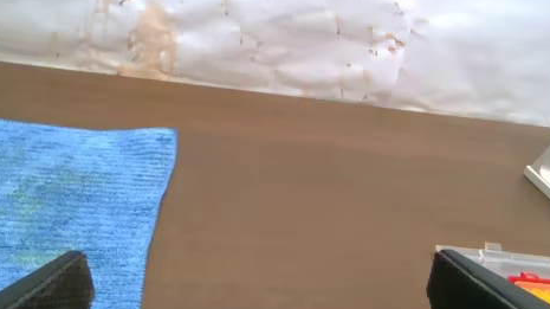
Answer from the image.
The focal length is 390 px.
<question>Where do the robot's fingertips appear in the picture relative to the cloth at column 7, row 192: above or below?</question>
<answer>The robot's fingertips appear below the cloth at column 7, row 192 in the picture.</answer>
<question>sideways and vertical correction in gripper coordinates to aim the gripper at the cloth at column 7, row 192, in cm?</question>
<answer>To center the cloth at column 7, row 192 on the tool axis, the gripper moves 24.2 centimeters left and 13.5 centimeters down.</answer>
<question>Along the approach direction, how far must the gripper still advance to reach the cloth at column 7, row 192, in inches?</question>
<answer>The remaining forward travel before the fingers are even with the cloth at column 7, row 192 is 8.2 inches.</answer>
